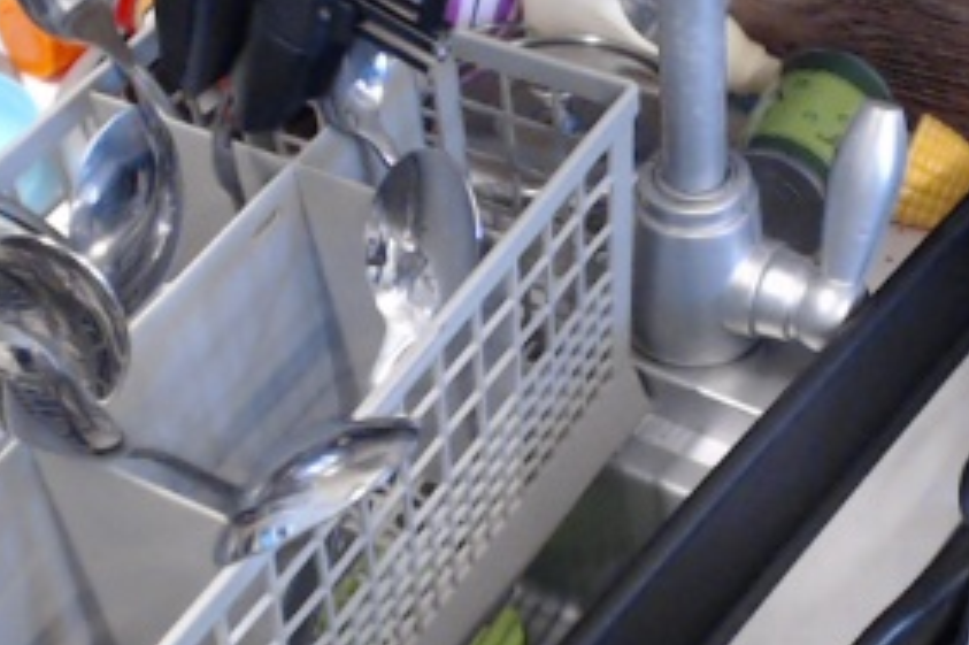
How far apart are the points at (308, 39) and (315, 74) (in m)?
0.036
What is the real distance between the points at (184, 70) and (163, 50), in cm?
0.7
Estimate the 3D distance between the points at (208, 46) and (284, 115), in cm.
3.1
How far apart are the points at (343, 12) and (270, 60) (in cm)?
2.2
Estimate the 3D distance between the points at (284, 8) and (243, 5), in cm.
4.6
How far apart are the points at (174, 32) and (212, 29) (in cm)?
1.3
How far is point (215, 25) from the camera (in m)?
0.521
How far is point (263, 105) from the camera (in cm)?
51.0
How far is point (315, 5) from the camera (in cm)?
48.4
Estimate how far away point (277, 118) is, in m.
0.512
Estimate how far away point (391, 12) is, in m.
0.488
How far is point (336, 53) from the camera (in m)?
0.521
